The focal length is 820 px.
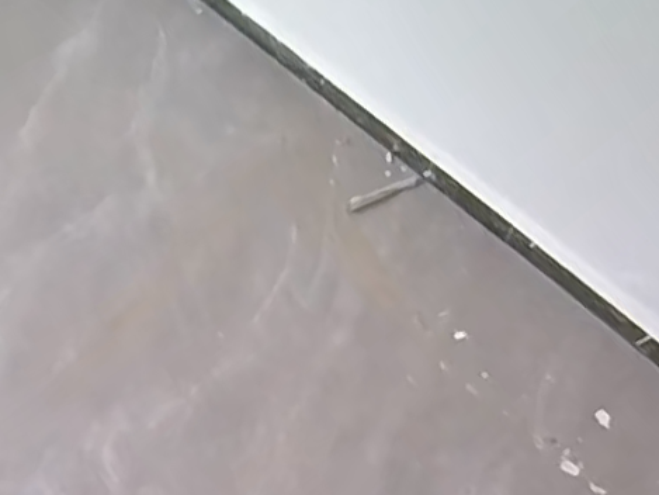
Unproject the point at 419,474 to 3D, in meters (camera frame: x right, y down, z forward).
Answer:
(0.119, 0.300, 1.082)

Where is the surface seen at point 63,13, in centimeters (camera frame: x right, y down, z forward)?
(-42.4, -37.4, 133.0)

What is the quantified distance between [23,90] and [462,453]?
0.872 metres

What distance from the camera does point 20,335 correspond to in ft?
3.773

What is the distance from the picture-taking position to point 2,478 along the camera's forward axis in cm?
110.3

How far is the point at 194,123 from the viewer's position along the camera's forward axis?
4.157ft

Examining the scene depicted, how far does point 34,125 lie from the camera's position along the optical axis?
1.298 metres

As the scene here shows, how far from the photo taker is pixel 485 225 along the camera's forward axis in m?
1.177

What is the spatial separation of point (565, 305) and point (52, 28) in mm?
908

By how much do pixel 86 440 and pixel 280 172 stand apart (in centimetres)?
46.0

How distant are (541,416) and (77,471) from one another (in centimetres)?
62.2

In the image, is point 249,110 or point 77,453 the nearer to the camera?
point 77,453

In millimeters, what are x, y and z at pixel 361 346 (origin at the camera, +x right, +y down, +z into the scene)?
(45, 137, 1136)

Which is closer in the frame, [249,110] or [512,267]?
[512,267]

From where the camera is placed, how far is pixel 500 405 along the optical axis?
110.3 centimetres

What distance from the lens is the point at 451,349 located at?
1128 mm

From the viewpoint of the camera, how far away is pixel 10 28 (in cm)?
134.8

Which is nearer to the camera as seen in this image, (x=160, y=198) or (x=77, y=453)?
(x=77, y=453)

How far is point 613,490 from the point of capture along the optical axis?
107.3 cm

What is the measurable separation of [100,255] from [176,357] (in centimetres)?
18.1

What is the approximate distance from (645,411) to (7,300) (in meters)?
0.890
